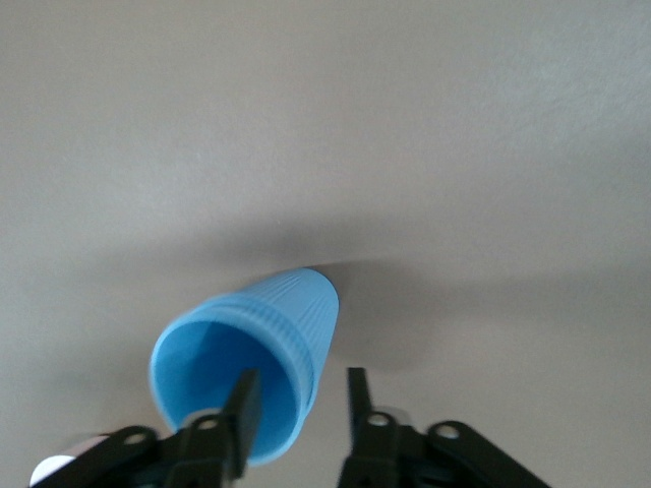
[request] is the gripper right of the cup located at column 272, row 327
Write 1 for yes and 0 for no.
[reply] 1
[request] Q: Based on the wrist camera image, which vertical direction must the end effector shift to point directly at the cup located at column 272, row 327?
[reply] up
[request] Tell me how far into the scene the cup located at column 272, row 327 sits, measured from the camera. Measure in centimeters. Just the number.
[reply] 17
